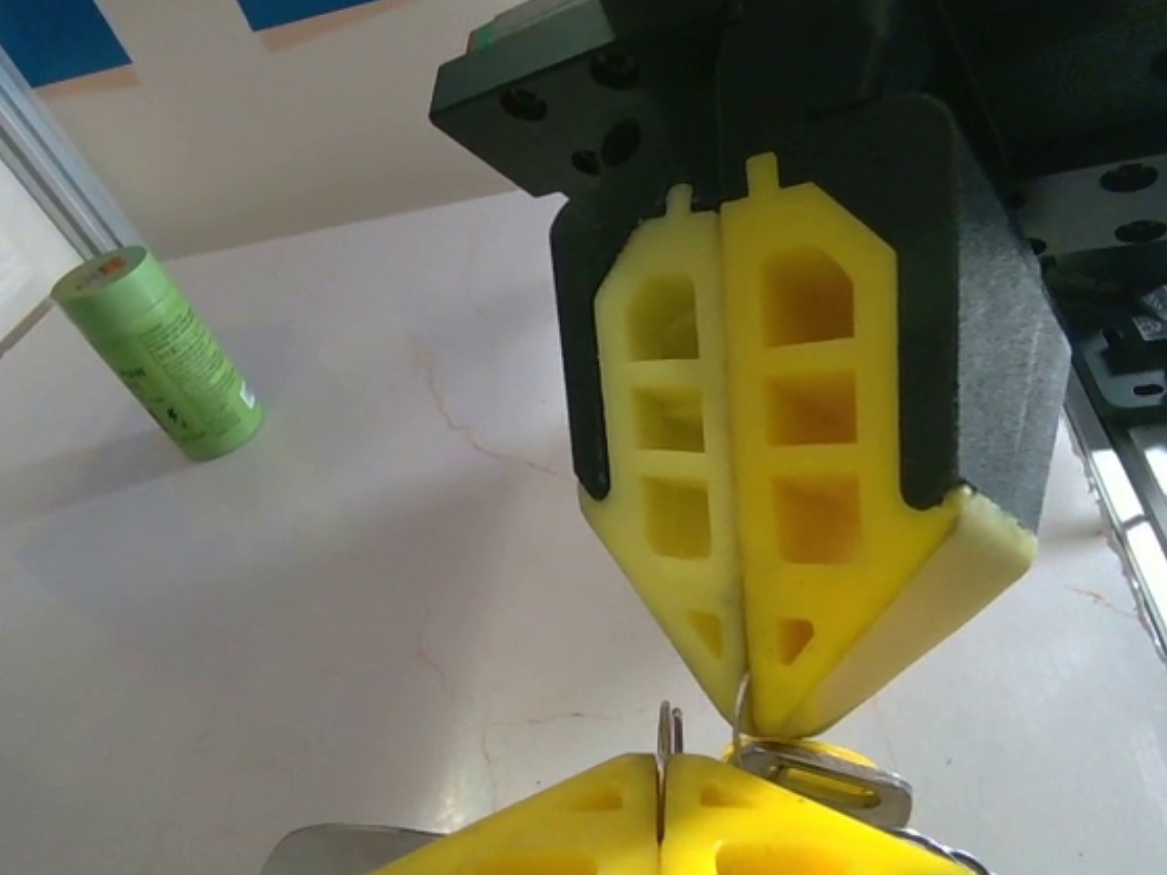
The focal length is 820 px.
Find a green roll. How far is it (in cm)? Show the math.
Location: (128, 308)
Opposite edges: (125, 383), (199, 322)
Apparent size = √((199 - 125)² + (383 - 322)²) = 96 px
Actual size ≈ 4.8 cm
Depth = focal length · actual size / apparent size = 820 · 4.8 / 96 = 41.0 cm
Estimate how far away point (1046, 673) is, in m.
0.261
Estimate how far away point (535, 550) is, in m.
0.351
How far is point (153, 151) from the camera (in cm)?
70.4
